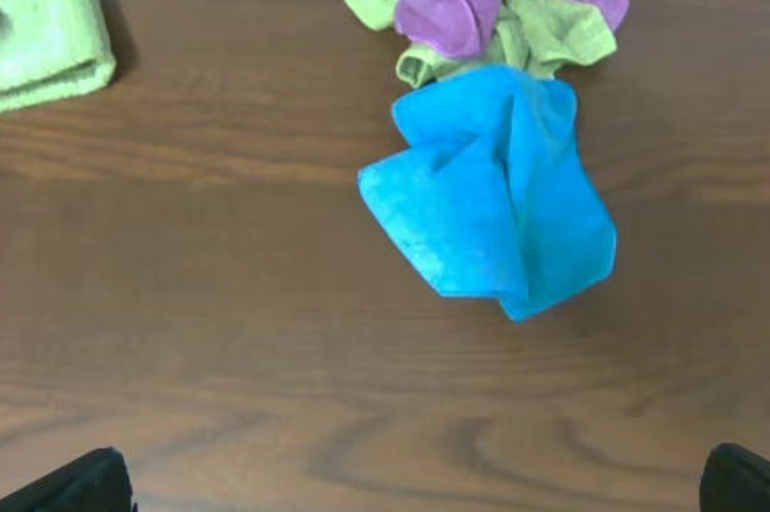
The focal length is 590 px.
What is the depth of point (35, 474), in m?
0.384
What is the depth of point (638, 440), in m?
0.421
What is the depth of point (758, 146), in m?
0.519
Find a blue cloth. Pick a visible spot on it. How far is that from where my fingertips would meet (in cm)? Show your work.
Where the fingertips would meet: pixel (405, 491), depth: about 9.5 cm
Blue cloth: pixel (482, 202), depth: about 41.5 cm
Forward = object depth - fingertip depth = 41.5 - 9.5 = 32.0 cm
Right of the fingertips: about 5.3 cm
Down from the fingertips: about -8.6 cm
Distance = sqrt(forward^2 + right^2 + down^2) = sqrt(32.0^2 + 5.3^2 + (-8.6)^2) = 33.6 cm
